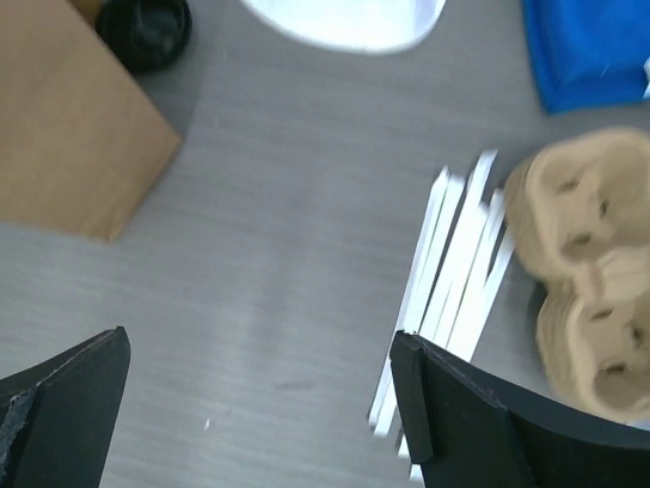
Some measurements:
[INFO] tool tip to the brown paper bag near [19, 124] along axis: 13 cm
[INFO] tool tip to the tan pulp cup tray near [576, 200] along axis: 22 cm
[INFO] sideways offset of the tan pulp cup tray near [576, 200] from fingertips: Right: 26 cm
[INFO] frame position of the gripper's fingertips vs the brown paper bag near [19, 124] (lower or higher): Lower
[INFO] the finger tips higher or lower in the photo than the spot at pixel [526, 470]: Higher
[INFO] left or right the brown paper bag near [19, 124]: Left
